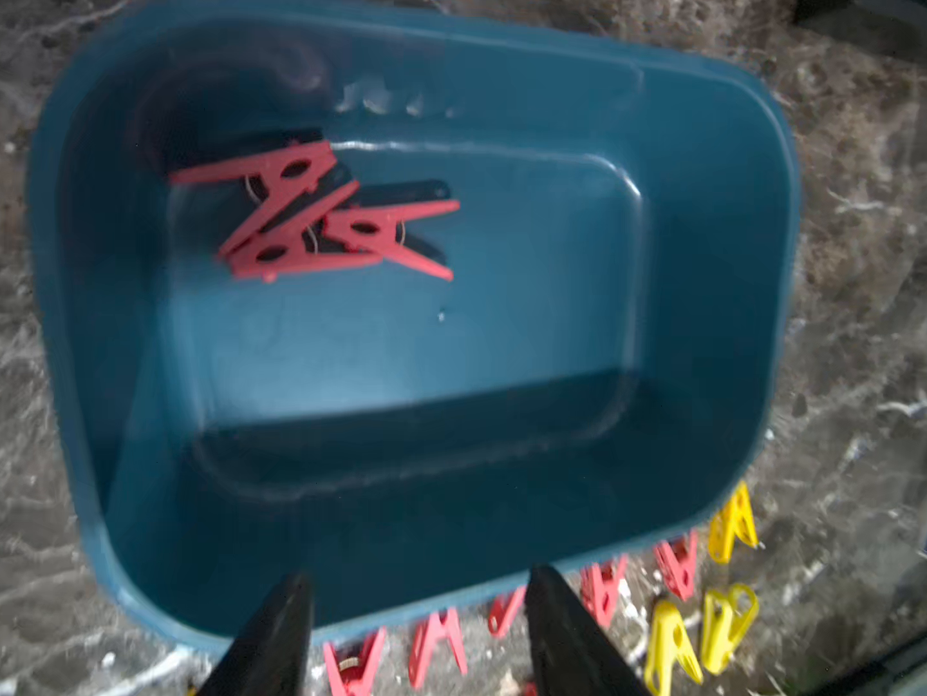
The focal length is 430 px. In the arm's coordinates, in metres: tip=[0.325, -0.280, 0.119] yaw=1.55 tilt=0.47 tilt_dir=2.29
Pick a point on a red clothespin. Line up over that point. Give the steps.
Red clothespin: pixel (426, 635)
Going straight down, the gripper lands at: (334, 429)
Error right in the picture ~ 0.040 m
Error up in the picture ~ -0.101 m
Picture right, in the arm's axes = (cos(yaw), sin(yaw)) = (cos(1.55), sin(1.55)) = (0.021, 1.000)
Picture up, in the arm's axes = (-sin(yaw), cos(yaw)) = (-1.000, 0.021)
Move = error right * picture right + error up * picture up = 0.040 * (0.021, 1.000) + (-0.101) * (-1.000, 0.021) = (0.102, 0.038) m
New position = tip + move = (0.325, -0.280) + (0.102, 0.038) = (0.427, -0.242) m
Distance to move = sqrt(0.102**2 + 0.038**2) = 0.109 m
Already lined up (within 0.02 m)? 0.109 >= 0.02, so no
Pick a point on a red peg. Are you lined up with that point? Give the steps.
Red peg: pixel (675, 554)
Going straight down, the gripper lands at: (334, 429)
Error right in the picture ~ 0.208 m
Error up in the picture ~ -0.104 m
Picture right, in the arm's axes = (cos(yaw), sin(yaw)) = (cos(1.55), sin(1.55)) = (0.021, 1.000)
Picture up, in the arm's axes = (-sin(yaw), cos(yaw)) = (-1.000, 0.021)
Move = error right * picture right + error up * picture up = 0.208 * (0.021, 1.000) + (-0.104) * (-1.000, 0.021) = (0.108, 0.206) m
New position = tip + move = (0.325, -0.280) + (0.108, 0.206) = (0.433, -0.074) m
Distance to move = sqrt(0.108**2 + 0.206**2) = 0.233 m
Lined up (within 0.02 m)? 0.233 >= 0.02, so no
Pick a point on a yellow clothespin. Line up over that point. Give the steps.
Yellow clothespin: pixel (727, 624)
Going straight down, the gripper lands at: (334, 429)
Error right in the picture ~ 0.244 m
Error up in the picture ~ -0.151 m
Picture right, in the arm's axes = (cos(yaw), sin(yaw)) = (cos(1.55), sin(1.55)) = (0.021, 1.000)
Picture up, in the arm's axes = (-sin(yaw), cos(yaw)) = (-1.000, 0.021)
Move = error right * picture right + error up * picture up = 0.244 * (0.021, 1.000) + (-0.151) * (-1.000, 0.021) = (0.156, 0.241) m
New position = tip + move = (0.325, -0.280) + (0.156, 0.241) = (0.481, -0.039) m
Distance to move = sqrt(0.156**2 + 0.241**2) = 0.287 m
Already lined up (within 0.02 m)? 0.287 >= 0.02, so no
